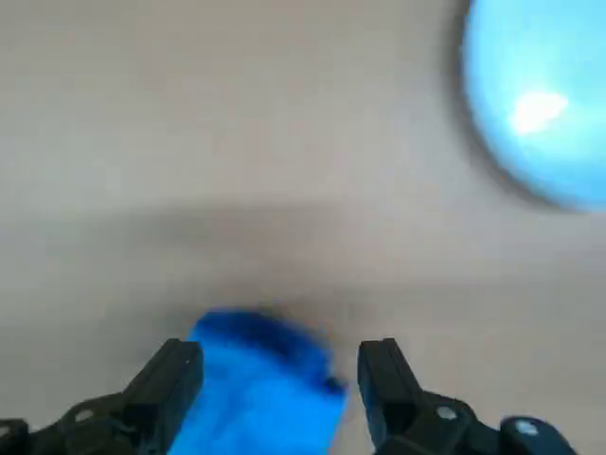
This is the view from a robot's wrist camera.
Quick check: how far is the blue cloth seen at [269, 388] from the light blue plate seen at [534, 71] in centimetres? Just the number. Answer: 26.8
